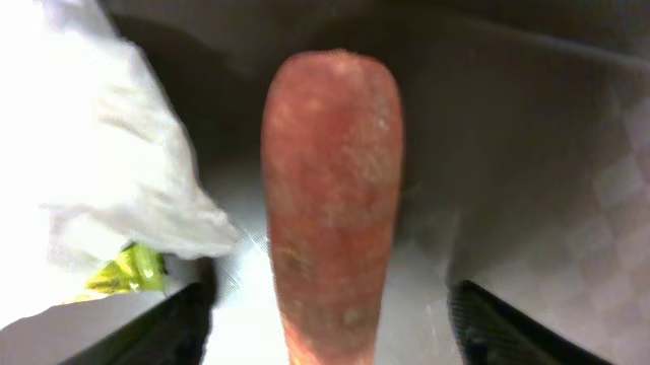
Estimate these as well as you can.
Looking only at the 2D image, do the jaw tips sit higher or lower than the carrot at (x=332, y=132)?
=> lower
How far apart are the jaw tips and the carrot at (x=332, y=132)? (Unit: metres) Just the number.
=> 0.060
